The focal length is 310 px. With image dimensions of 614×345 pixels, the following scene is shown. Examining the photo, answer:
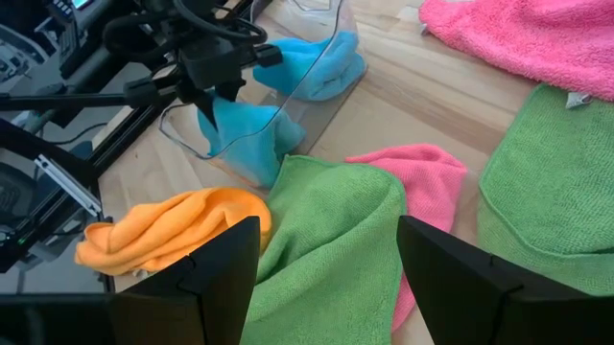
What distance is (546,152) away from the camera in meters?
0.256

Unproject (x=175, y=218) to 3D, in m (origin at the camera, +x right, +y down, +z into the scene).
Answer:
(-0.171, 0.059, 0.413)

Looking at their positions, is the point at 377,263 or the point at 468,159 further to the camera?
the point at 468,159

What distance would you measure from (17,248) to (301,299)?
71.4cm

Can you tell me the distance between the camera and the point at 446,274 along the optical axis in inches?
3.07

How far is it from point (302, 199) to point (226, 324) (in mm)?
227

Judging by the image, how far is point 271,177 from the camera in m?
0.385

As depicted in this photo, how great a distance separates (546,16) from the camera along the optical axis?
30.5 cm

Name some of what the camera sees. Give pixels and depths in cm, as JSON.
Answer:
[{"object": "small pink towel", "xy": [422, 177], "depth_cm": 26.3}]

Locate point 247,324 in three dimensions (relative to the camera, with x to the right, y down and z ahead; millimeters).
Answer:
(-50, 136, 281)

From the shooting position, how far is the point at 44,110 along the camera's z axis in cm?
54.2

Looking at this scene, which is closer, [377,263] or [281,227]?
[377,263]

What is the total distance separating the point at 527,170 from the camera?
0.256m

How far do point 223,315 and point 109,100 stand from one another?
0.658m

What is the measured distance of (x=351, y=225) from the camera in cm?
27.4

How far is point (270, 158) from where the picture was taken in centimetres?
36.6

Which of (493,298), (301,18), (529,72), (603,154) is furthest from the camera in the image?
(301,18)
